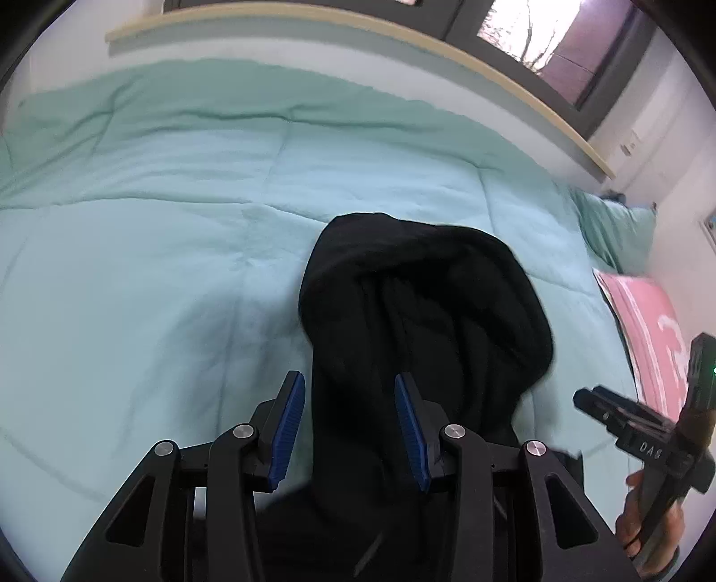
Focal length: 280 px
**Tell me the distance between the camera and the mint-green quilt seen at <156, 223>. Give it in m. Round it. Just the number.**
0.24

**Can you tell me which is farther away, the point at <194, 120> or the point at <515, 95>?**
point at <515, 95>

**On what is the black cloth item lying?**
The black cloth item is lying on a pale green quilt.

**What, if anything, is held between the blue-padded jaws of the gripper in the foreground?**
Nothing.

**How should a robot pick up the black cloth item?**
It should pinch a raised fold of the fabric gently and lift slowly.

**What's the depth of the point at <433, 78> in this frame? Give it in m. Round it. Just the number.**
0.40

